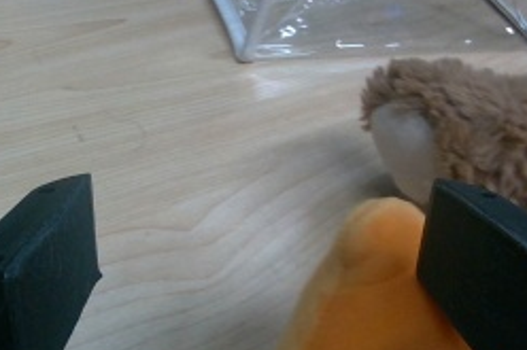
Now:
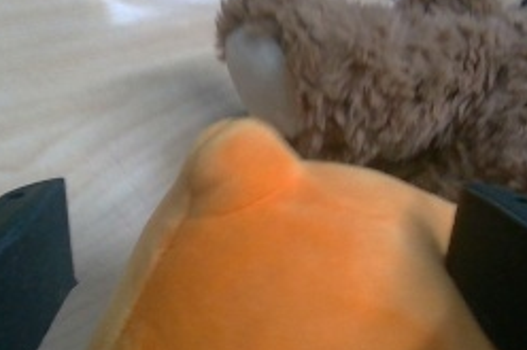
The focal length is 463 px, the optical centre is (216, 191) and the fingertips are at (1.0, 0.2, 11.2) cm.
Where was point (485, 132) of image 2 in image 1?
out of view
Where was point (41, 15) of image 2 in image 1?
[202, 95]
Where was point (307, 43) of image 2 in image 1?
[455, 119]
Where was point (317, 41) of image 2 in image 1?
[466, 117]
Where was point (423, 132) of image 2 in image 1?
out of view
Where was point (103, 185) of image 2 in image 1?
[258, 244]
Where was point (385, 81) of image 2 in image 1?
out of view
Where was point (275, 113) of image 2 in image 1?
[422, 182]
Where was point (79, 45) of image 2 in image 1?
[234, 119]
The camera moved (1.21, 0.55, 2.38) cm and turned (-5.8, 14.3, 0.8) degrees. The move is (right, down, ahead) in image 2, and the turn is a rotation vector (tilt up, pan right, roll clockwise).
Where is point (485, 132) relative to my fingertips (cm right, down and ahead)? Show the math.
Same point in image 1: out of view, so can't triangulate
Depth by eye ≈ 16.6 cm
Right of the camera = (x − centre x) × depth ÷ focal length = (485 − 216) × 16.6 ÷ 463 = 9.6 cm
Down from the camera = (y − centre y) × depth ÷ focal length = (132 − 191) × 16.6 ÷ 463 = -2.1 cm
From the fingertips = (right, down, depth) − fingertips = (9.6, -2.1, 16.6) − (1.0, 0.2, 11.2) = (8.6, -2.3, 5.4) cm
Would closing now pinch that exact spot? no
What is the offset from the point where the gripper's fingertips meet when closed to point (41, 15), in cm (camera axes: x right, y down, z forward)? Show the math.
Same point in image 1: (202, 95)
Lens distortion: small
Corrected for the turn = (202, 95) rotated by (5.8, -14.3, -0.8) degrees = (79, 41)
Shift in x = 79 − 41 = 38 px
Pixels from centre = 79 − 216 = -137 px
Depth = (focal length × move right − pixels from centre × move ahead) ÷ shift = (463 × 1.21 − (-137) × 2.38) ÷ 38 = (560.23 − (-326.06)) ÷ 38 = 886.29 ÷ 38 = 23.3 cm
Right of the camera = (x − centre x) × depth ÷ focal length = (41 − 216) × 23.3 ÷ 463 = -8.8 cm
Down from the camera = (y − centre y) × depth ÷ focal length = (15 − 191) × 23.3 ÷ 463 = -8.9 cm
From the fingertips = (right, down, depth) − fingertips = (-8.8, -8.9, 23.3) − (1.0, 0.2, 11.2) = (-9.8, -9.1, 12.1) cm
Would closing now pinch that exact spot? no
